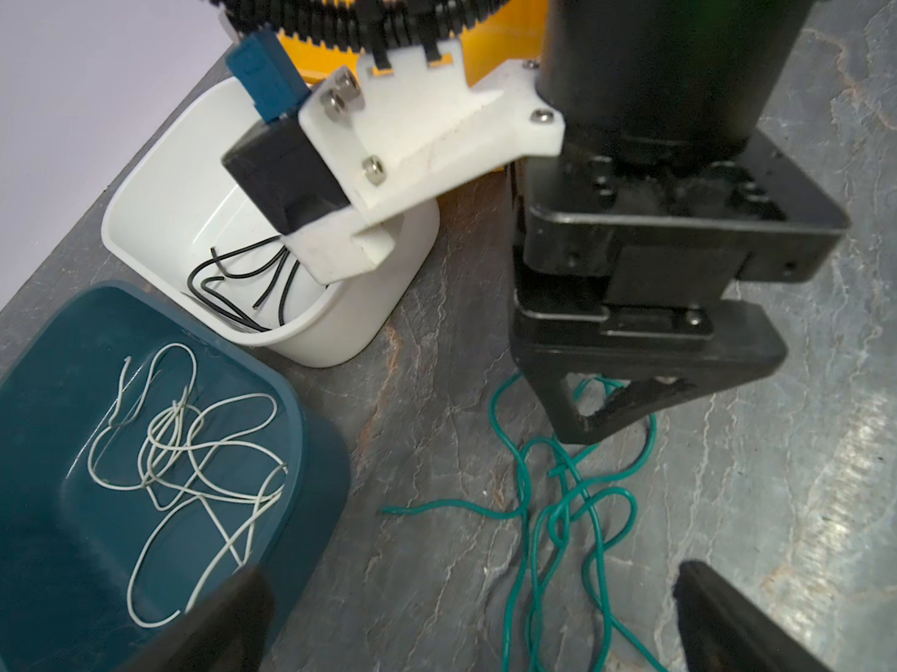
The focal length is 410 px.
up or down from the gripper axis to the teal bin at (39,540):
down
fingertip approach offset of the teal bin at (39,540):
0.124 m
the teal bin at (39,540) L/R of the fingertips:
left
